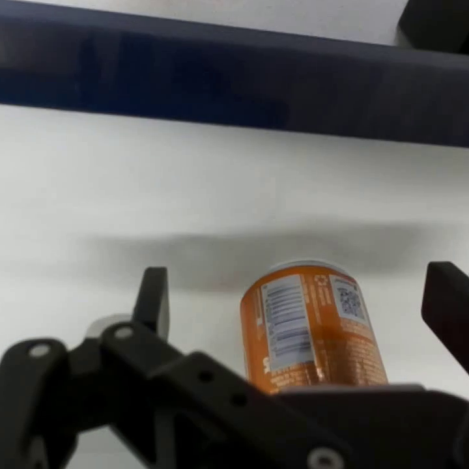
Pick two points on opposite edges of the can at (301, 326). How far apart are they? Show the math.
Real span ~ 5.8 cm
Edges: (242, 333), (369, 319)
Span in pixels = sqrt((369 - 242)**2 + (333 - 319)**2) = 128 px
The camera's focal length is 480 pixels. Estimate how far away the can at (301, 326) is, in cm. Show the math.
Distance = focal length * real span / span in pixels = 480 * 5.8 / 128 = 21.8 cm
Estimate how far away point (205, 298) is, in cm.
23.0
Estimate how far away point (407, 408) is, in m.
0.09
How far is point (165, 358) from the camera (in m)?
0.10
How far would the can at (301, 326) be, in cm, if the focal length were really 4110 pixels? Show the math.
Distance = focal length * real span / span in pixels = 4110 * 5.8 / 128 = 186.2 cm
